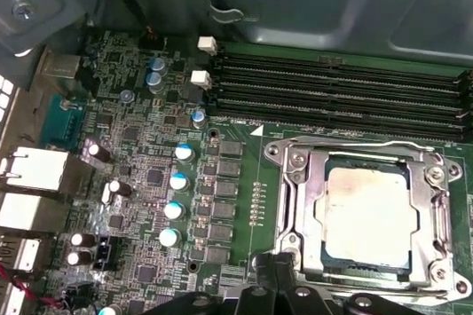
At what distance from the camera does the cpu at 366,216 appear? No need to be exact. Reply in plain English.

Somewhere near 17 centimeters.

Give me the width of the cpu at 366,216, please. No need to be exact. Reply in plain English.

Around 5 centimeters across.

